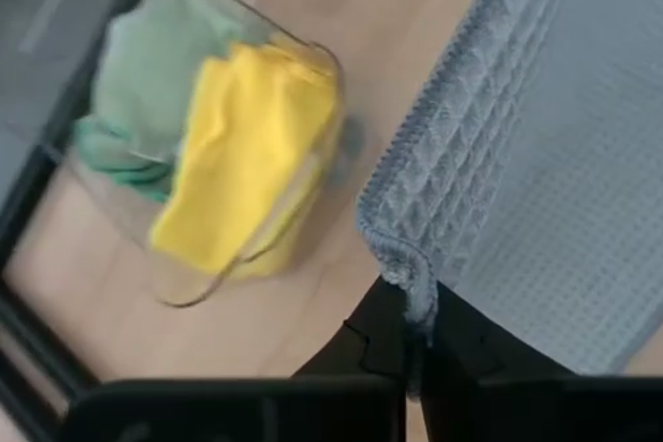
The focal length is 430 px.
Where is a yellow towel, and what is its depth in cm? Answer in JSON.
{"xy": [265, 94], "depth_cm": 27.0}
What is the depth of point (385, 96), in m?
0.32
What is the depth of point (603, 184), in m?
0.27
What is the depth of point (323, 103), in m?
0.27
